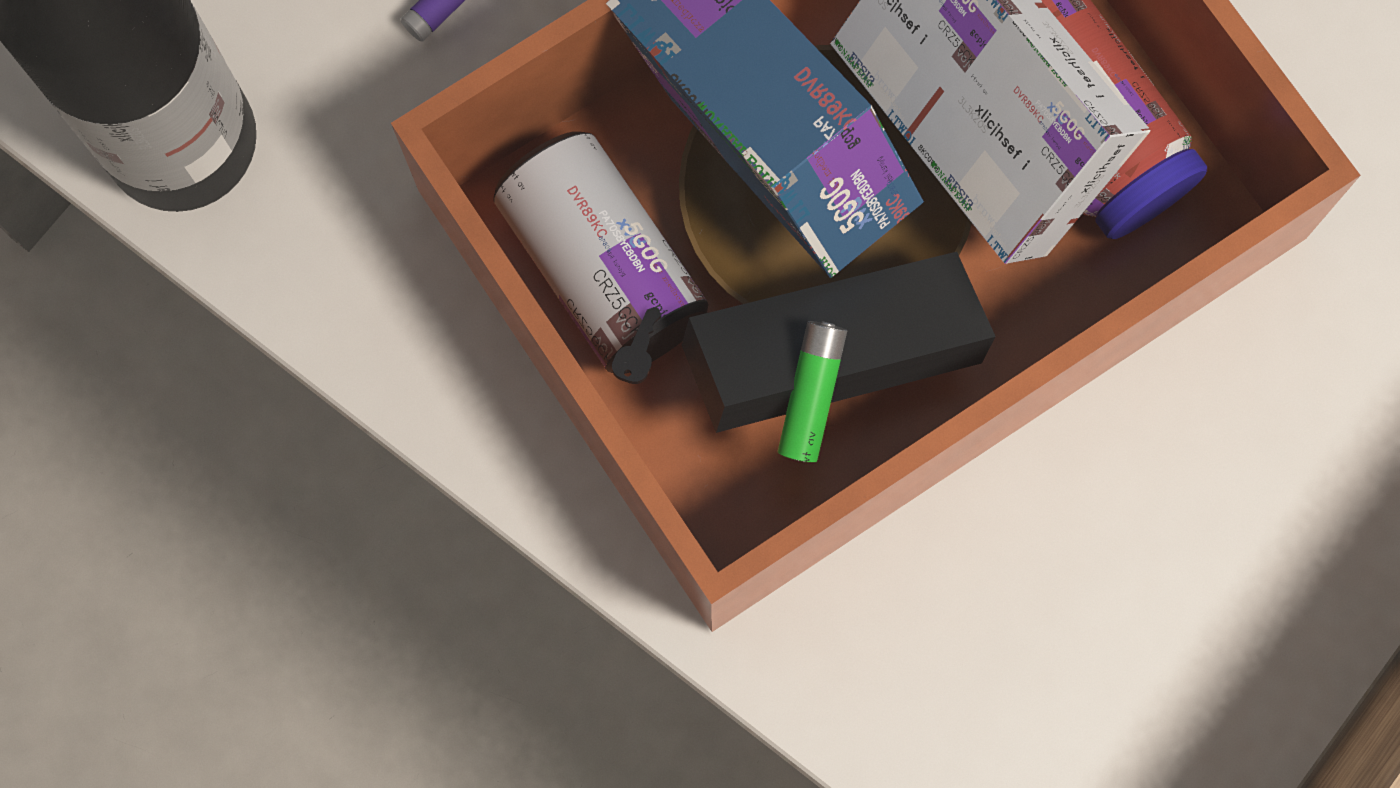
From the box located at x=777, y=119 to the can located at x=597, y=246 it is 0.5 feet.
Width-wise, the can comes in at 0.2 feet.
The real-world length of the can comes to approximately 0.4 feet.
